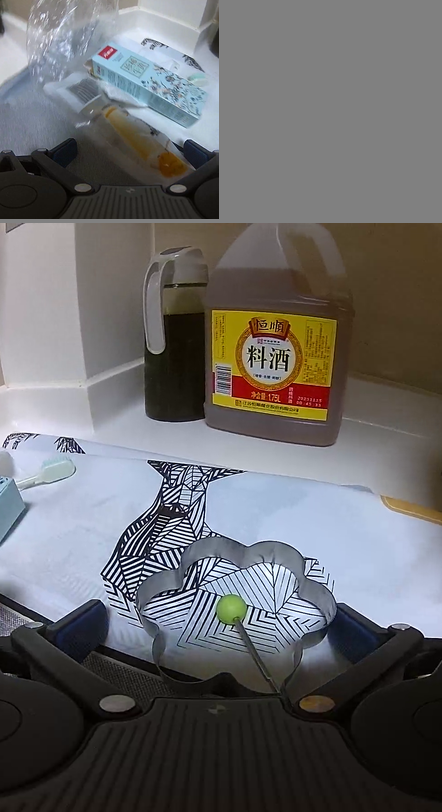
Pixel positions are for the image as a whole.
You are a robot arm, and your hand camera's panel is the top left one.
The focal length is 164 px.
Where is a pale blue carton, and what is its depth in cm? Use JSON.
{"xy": [149, 82], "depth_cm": 17.3}
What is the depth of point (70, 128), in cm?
16.4
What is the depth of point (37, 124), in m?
0.16
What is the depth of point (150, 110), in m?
0.19
